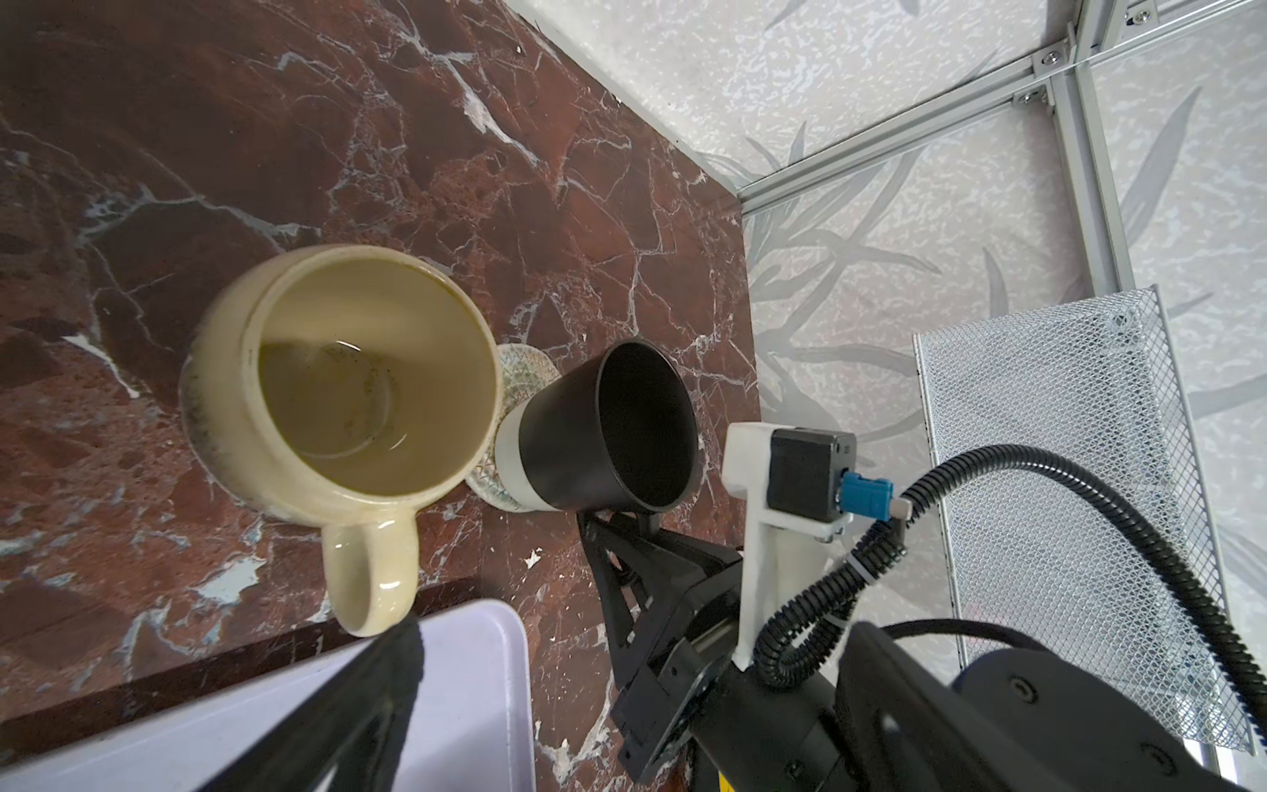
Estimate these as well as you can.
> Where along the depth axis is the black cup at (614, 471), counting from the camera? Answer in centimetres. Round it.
21
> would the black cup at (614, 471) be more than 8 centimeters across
yes
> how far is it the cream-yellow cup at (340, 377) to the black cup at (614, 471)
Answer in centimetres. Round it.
14
